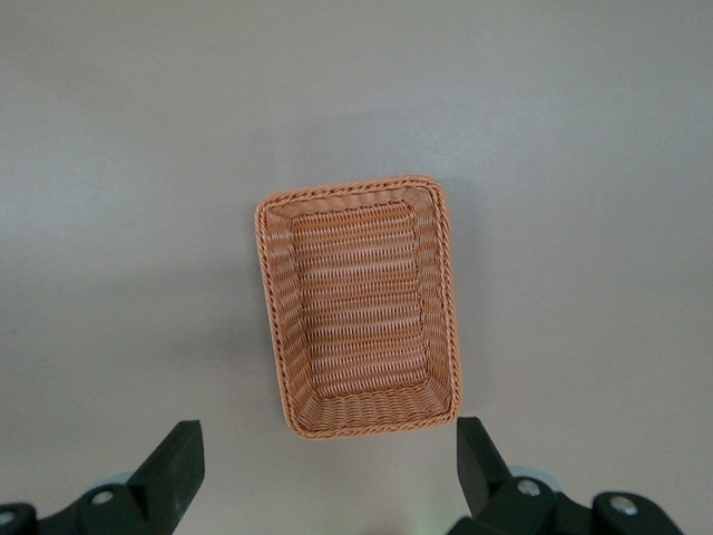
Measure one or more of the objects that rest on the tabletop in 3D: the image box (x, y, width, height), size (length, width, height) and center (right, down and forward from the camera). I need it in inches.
1. brown wicker basket: [256, 176, 205, 262], [13.3, 9.5, 2.4], [0.2, 2.3, 23.1] in

